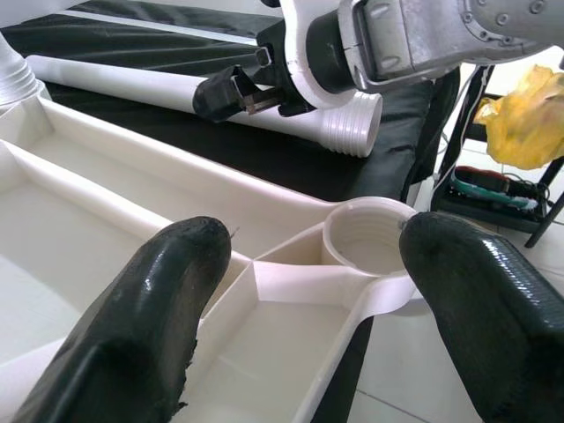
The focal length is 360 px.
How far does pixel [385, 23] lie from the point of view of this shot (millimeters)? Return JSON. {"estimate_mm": 179}
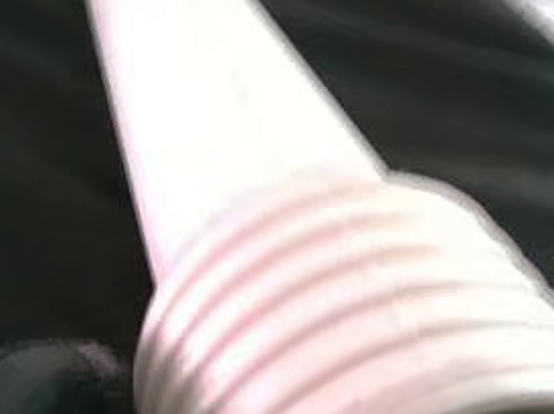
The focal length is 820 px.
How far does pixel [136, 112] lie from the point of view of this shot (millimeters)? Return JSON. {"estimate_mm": 136}
